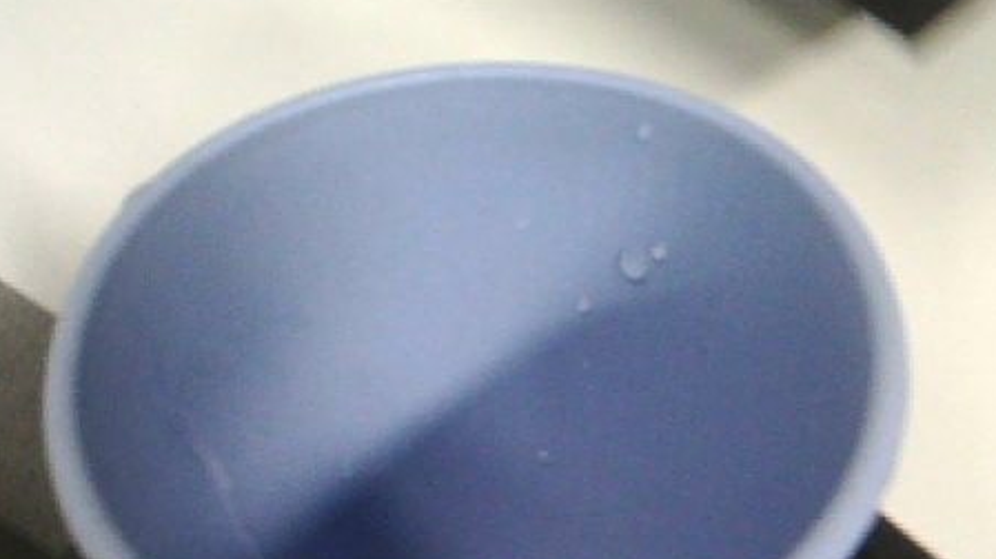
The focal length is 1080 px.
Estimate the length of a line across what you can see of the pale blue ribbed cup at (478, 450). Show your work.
True size: about 7.7 cm
Edges: (49, 450), (895, 450)
Size in pixels = 895 - 49 = 846 px
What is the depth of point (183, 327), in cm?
12.3
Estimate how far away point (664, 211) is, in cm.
14.0
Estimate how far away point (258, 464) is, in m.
0.139
